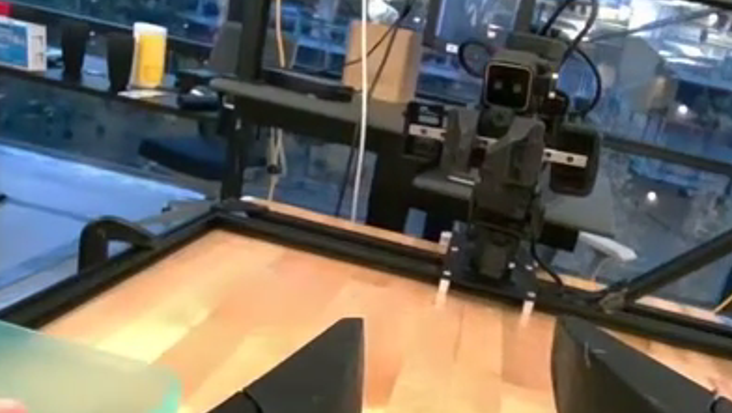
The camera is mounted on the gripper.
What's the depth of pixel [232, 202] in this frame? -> Approximately 2.9 feet
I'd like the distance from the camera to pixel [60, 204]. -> Approximately 11.2 feet
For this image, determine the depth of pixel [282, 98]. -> Approximately 3.9 feet
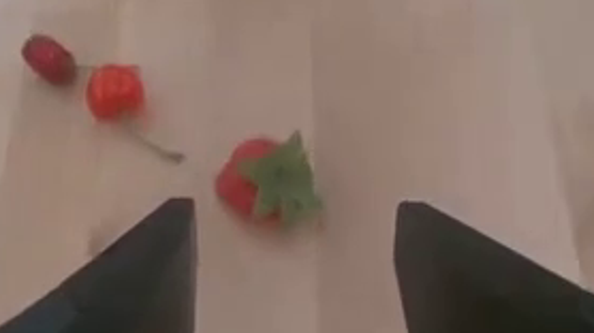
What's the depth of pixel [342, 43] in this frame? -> Approximately 1.0 feet
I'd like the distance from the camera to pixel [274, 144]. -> Approximately 0.9 feet
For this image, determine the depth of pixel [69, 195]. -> Approximately 1.0 feet
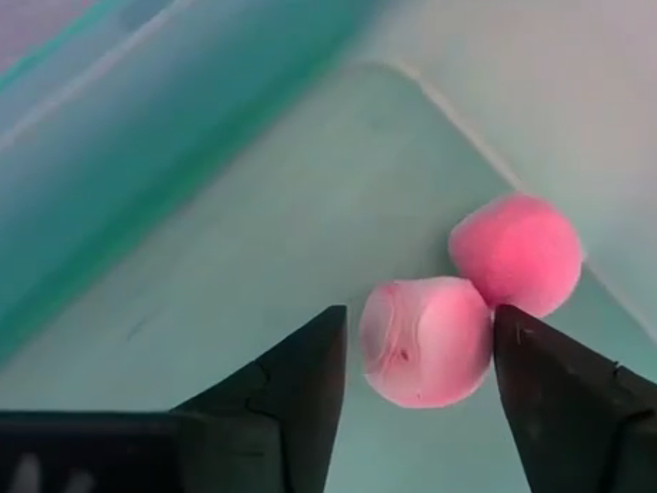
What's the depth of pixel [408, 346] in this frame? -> Approximately 0.3 feet
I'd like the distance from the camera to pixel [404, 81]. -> Approximately 0.4 feet
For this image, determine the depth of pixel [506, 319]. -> Approximately 0.3 feet
